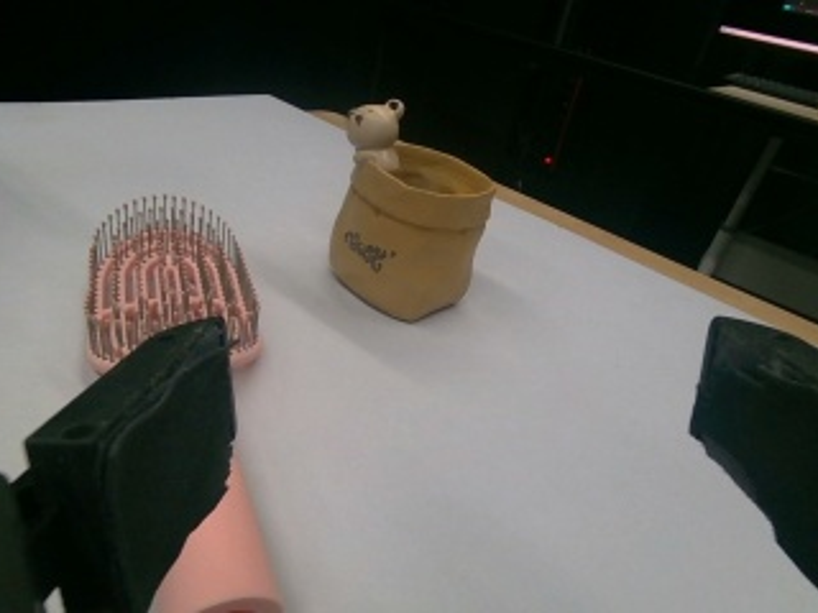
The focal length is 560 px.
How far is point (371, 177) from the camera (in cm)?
28.3
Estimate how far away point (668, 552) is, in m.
0.209
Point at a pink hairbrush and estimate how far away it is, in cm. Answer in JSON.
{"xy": [169, 277], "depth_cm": 25.7}
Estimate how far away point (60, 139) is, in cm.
42.9
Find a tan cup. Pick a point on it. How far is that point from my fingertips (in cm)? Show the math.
Where the fingertips would meet: at (461, 338), depth ≈ 11.2 cm
Tan cup: at (412, 213), depth ≈ 27.5 cm
Ahead = object depth - fingertip depth = 27.5 - 11.2 = 16.3 cm
Right of the fingertips ≈ -1.1 cm
Down from the fingertips ≈ -5.2 cm
Total distance = sqrt(ahead^2 + right^2 + down^2) = sqrt(16.3^2 + (-1.1)^2 + (-5.2)^2) = 17.1 cm
